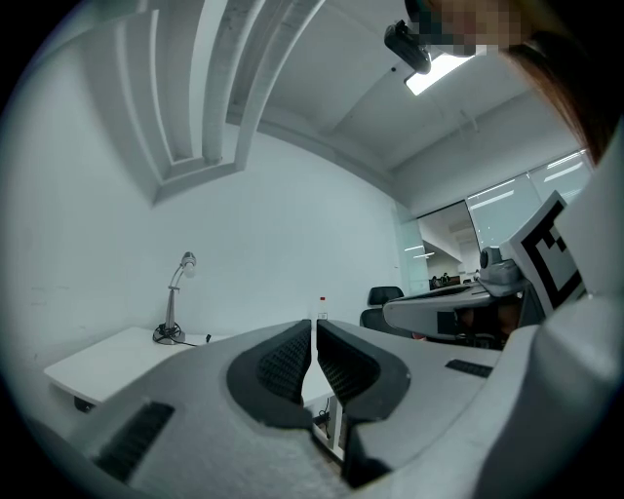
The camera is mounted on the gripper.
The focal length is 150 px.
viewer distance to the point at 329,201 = 1.37m
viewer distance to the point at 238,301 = 0.79m
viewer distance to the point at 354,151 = 2.16m
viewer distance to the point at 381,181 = 2.41m
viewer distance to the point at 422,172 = 2.26m
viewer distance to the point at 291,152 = 1.28m
